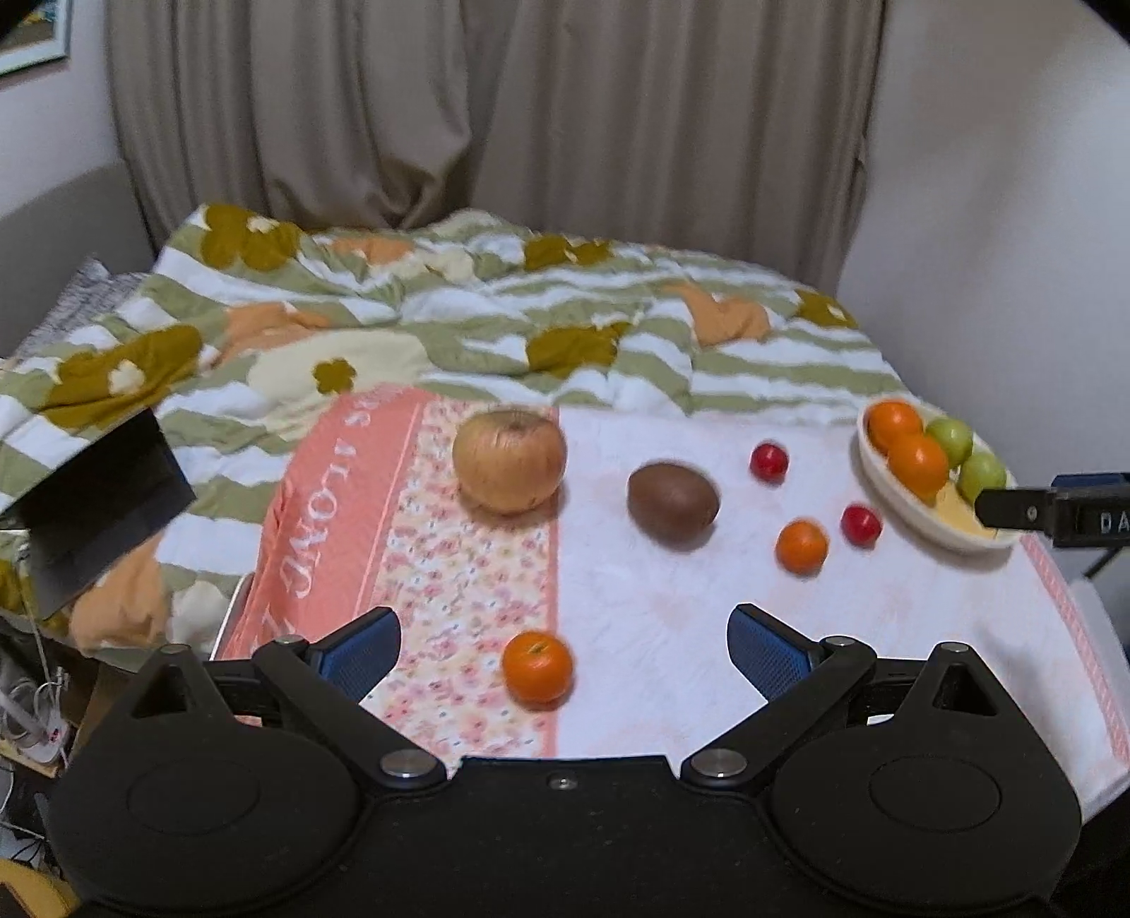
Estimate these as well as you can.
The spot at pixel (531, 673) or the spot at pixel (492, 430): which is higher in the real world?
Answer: the spot at pixel (492, 430)
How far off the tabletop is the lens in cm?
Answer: approximately 26.0 centimetres
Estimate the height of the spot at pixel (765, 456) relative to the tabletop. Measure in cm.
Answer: approximately 1.9 centimetres
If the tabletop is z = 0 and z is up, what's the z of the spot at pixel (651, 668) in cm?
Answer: approximately 0.0 centimetres
